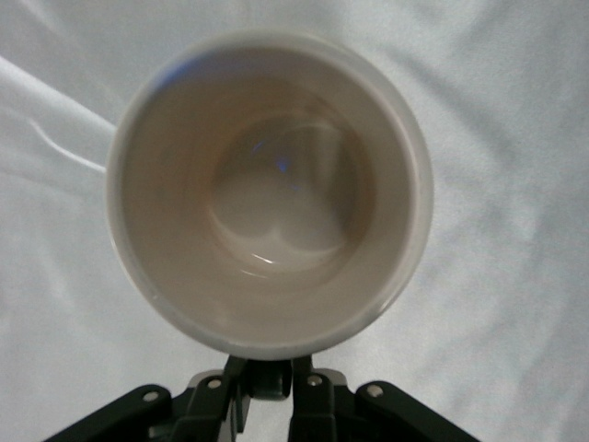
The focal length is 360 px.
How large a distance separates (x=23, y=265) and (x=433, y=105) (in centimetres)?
23.8

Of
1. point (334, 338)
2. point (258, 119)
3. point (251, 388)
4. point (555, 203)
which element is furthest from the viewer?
point (555, 203)

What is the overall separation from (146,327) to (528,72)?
24.2 cm

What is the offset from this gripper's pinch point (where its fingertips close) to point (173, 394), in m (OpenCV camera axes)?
(-0.061, 0.040, 0.042)

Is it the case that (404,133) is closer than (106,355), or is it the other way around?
(404,133)

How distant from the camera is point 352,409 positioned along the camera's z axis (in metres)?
0.110

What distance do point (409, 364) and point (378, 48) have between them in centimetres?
16.9

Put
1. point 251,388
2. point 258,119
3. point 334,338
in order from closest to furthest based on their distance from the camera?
point 334,338 → point 251,388 → point 258,119

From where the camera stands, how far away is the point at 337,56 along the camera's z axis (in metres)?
0.168

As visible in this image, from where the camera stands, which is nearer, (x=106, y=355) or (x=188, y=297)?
(x=188, y=297)

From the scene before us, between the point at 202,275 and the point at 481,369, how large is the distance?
16.5 centimetres

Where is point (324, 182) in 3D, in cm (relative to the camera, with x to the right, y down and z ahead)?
(1.4, -2.0, 17.7)

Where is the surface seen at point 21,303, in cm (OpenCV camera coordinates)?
(-15.7, 4.6, 20.2)

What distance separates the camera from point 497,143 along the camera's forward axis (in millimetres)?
180

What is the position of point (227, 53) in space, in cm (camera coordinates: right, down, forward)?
(-2.1, -5.2, 10.9)

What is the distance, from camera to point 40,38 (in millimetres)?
181

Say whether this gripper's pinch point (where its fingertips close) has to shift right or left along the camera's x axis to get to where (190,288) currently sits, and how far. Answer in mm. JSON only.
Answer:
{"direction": "left", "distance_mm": 26}

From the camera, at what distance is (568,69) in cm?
17.4

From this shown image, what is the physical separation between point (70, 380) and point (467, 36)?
28.7 cm

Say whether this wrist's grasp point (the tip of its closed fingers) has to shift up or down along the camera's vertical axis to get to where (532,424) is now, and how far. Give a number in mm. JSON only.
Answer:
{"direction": "down", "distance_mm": 56}

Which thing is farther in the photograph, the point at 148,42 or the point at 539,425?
the point at 539,425

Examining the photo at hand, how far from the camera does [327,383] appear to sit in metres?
0.116

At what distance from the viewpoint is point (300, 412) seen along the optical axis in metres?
0.096

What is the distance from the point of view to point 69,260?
0.197m

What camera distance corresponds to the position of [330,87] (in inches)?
5.50

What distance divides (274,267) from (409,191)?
3.07 inches

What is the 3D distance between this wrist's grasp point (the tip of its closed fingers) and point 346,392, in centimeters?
5.4
